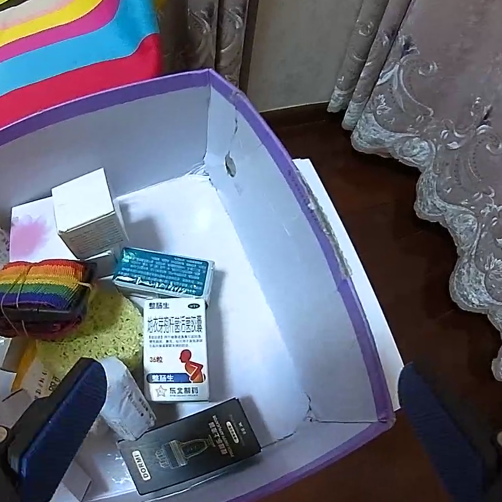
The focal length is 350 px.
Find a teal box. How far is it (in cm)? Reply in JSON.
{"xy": [163, 272], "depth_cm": 24.3}
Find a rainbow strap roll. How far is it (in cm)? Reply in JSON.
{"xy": [35, 289], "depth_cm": 18.7}
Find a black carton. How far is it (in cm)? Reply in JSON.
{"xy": [192, 445], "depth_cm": 18.6}
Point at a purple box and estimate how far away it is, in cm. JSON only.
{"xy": [372, 356], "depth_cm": 15.4}
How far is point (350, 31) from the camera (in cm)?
75.9
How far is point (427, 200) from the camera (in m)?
0.814
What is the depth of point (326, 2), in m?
0.655
